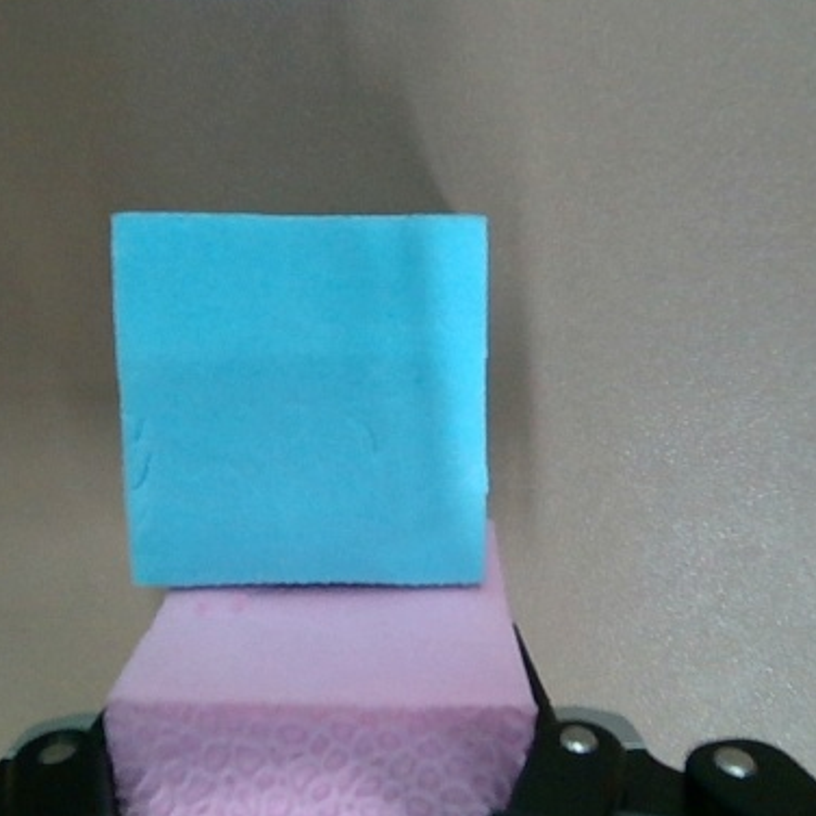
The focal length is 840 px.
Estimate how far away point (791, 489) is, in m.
0.188
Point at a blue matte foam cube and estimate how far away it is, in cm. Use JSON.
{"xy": [300, 354], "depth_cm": 13.3}
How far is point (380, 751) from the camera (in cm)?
11.1
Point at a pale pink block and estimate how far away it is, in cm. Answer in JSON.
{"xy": [296, 728], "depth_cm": 11.1}
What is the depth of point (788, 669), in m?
0.193
